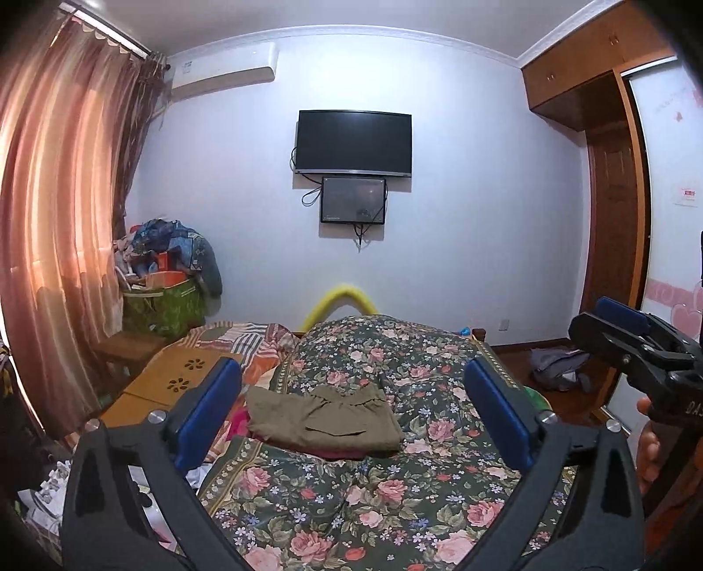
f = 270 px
[request] How far does the TV at (353,142) sit from the point at (176,386), in meters?
[reply] 1.56
[request] Find out if the point at (176,386) is farther than 0.3 meters from the camera
[reply] Yes
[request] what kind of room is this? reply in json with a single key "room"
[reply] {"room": "bedroom"}
[request] How far is the spot at (222,123) located from the floral bedspread at (394,506), in meters?
[reply] 2.14
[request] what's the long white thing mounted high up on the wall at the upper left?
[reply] it's an air conditioner.
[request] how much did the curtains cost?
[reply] i can't tell what the curtains cost from a photo.
